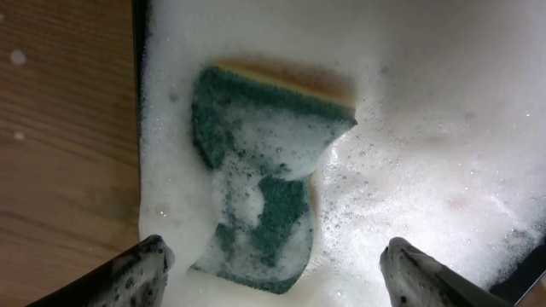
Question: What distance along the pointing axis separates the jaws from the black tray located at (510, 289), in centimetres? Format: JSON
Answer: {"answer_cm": 5.0}

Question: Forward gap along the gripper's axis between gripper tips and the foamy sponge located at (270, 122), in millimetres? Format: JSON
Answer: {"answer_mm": 62}

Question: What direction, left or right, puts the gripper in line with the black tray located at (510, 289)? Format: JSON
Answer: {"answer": "right"}

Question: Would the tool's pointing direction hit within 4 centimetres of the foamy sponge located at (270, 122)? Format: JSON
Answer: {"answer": true}

